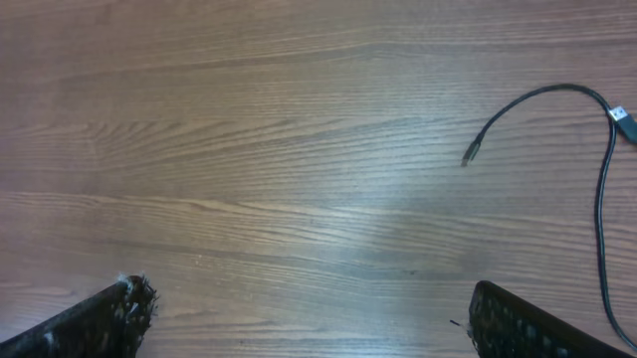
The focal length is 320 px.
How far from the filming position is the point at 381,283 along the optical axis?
41.4cm

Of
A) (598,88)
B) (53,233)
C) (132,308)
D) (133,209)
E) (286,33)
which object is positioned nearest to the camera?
(132,308)

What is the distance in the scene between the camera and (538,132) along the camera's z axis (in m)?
0.376

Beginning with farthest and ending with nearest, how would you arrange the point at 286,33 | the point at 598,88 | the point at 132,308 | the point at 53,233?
the point at 53,233 > the point at 286,33 > the point at 598,88 > the point at 132,308

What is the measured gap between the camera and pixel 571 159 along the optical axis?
1.201ft

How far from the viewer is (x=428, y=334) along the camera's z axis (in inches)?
15.62

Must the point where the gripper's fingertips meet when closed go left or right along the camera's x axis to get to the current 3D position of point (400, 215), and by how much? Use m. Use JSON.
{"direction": "right", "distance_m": 0.108}

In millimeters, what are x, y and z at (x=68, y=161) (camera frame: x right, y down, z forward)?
(-433, -28, 559)

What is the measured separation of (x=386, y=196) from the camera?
1.370ft

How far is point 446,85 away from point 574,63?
14.0 cm

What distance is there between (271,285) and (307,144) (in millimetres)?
204

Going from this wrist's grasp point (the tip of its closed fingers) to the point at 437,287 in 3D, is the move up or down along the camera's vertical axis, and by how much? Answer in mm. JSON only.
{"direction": "down", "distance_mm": 101}

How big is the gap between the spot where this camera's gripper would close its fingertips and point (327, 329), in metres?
0.375

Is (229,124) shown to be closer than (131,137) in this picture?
Yes

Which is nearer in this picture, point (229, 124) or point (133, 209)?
point (229, 124)

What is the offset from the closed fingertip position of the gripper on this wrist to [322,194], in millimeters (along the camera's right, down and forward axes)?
(10, -12, 344)

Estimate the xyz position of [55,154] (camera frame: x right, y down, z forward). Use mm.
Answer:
(-462, -40, 568)

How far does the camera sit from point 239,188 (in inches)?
18.58

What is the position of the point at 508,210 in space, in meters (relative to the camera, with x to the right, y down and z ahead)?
(0.228, 0.039, 0.380)

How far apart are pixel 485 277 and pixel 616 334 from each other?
13.7 centimetres

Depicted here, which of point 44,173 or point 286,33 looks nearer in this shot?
point 286,33

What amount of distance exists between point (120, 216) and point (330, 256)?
0.353m

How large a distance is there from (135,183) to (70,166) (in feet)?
0.475

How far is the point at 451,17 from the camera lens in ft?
1.335

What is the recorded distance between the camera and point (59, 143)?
1.859 ft

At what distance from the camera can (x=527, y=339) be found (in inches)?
2.80

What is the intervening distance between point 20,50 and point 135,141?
32.7cm
